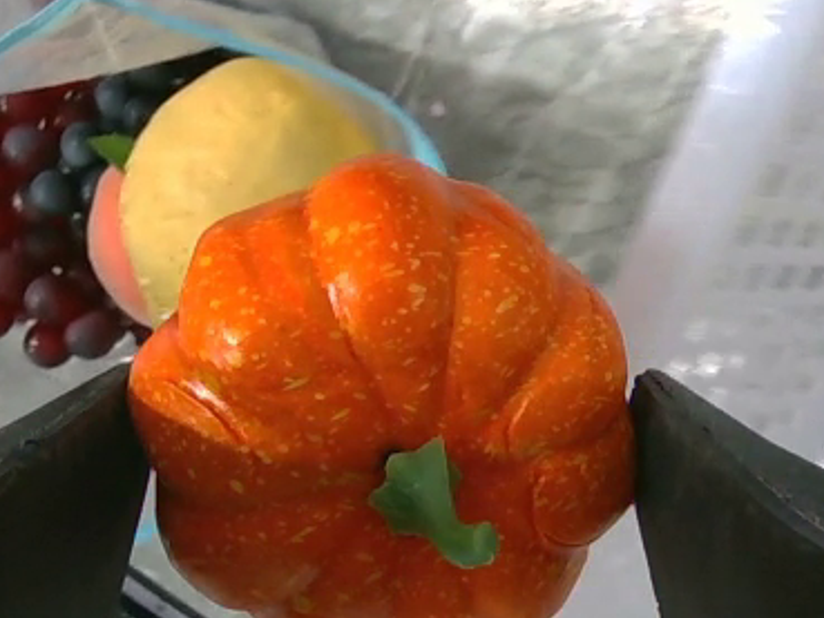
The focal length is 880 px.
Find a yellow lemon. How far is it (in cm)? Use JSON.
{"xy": [235, 150], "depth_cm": 23.0}
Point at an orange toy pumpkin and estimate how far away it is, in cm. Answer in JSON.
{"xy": [385, 407], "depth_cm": 11.9}
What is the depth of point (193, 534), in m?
0.12
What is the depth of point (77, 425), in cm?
11.6
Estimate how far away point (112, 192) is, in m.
0.29
